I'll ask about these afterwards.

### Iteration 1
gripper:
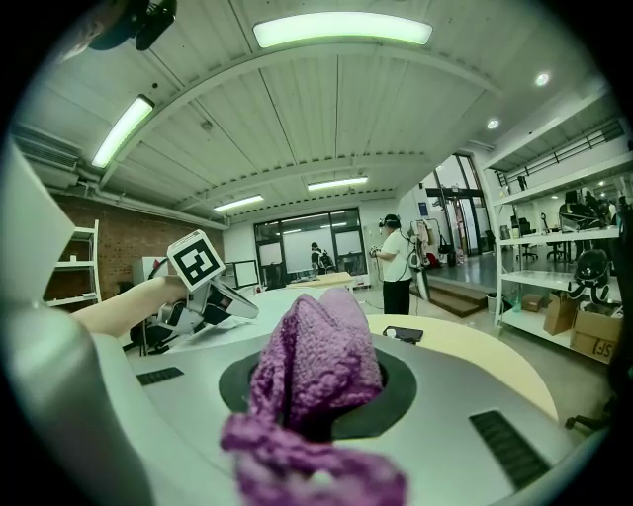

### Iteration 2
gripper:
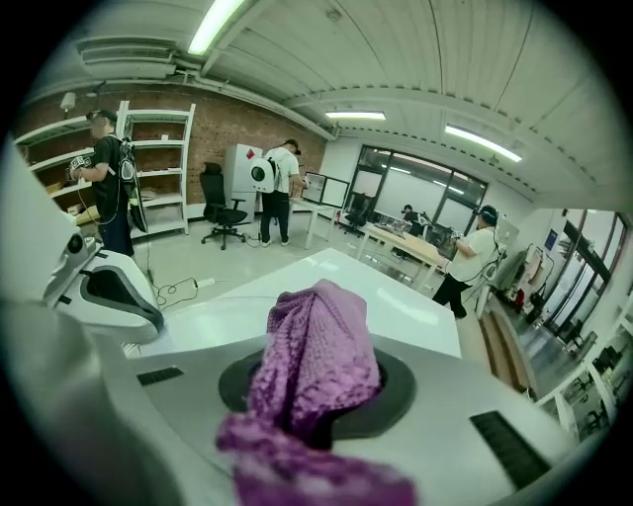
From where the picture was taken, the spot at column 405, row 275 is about 277 centimeters away.
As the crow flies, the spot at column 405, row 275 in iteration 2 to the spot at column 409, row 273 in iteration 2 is 32 centimeters.
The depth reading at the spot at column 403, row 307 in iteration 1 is 176 centimeters.
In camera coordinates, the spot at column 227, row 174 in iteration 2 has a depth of 234 centimeters.
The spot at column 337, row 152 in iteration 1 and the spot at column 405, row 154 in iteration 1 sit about 140 centimeters from each other.
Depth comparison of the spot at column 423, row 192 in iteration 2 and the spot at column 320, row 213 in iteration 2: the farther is the spot at column 320, row 213 in iteration 2.
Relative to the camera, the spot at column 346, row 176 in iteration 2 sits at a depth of 426 centimeters.
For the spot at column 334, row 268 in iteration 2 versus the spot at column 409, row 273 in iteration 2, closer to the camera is the spot at column 334, row 268 in iteration 2.
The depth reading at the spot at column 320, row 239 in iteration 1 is 474 centimeters.
